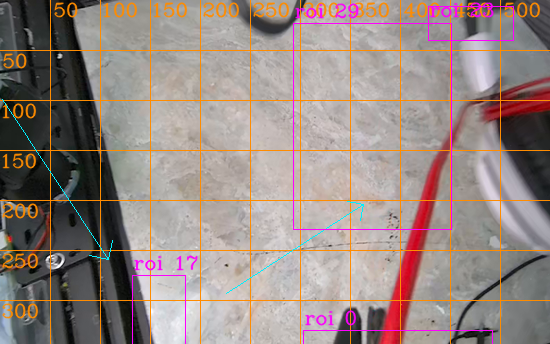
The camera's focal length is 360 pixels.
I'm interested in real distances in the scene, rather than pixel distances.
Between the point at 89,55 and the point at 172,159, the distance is 199 millimetres.
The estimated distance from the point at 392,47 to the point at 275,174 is 279 millimetres.
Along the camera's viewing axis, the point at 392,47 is 548 millimetres out.
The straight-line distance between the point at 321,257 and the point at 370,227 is 71 millimetres.
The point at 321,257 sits 441 millimetres from the camera.
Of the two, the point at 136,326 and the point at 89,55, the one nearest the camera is the point at 136,326.
